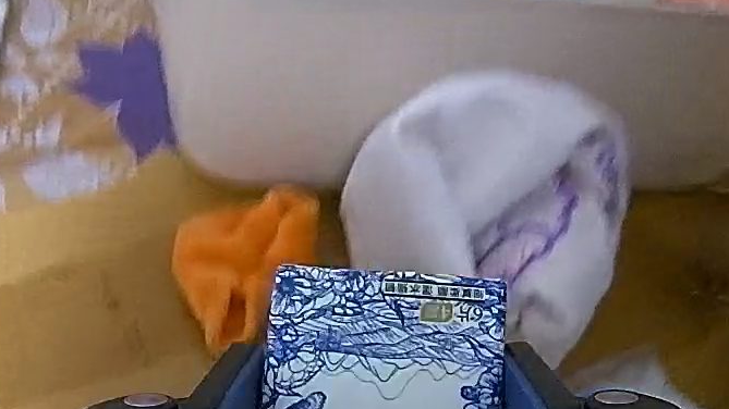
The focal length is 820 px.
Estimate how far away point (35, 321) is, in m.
0.27
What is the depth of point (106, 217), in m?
0.30
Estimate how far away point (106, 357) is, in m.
0.27
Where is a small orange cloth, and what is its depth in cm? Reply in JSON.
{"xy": [230, 253], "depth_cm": 27.6}
